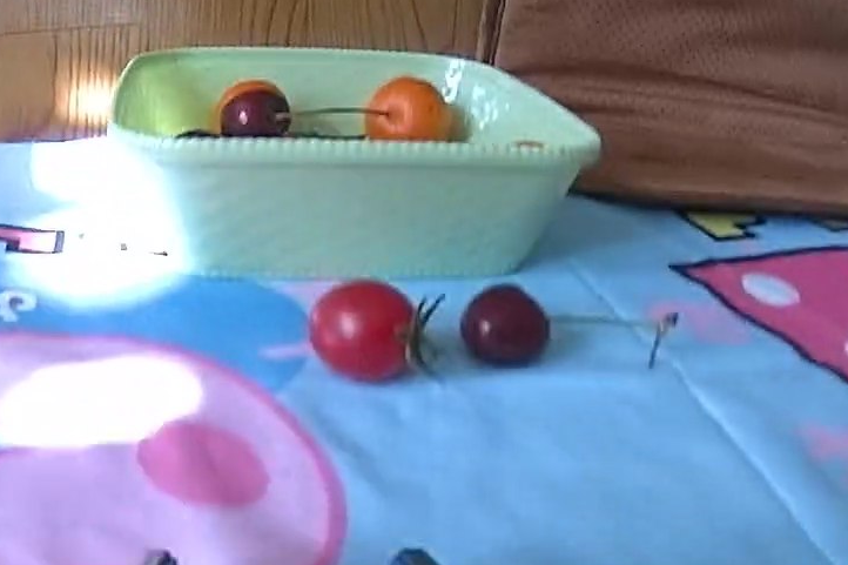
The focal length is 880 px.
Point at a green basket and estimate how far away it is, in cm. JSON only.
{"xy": [468, 204], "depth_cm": 28.7}
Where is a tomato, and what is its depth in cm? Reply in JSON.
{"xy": [409, 109], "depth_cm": 39.0}
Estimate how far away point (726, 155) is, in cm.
45.8
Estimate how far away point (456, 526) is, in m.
0.202
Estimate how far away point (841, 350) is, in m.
0.282
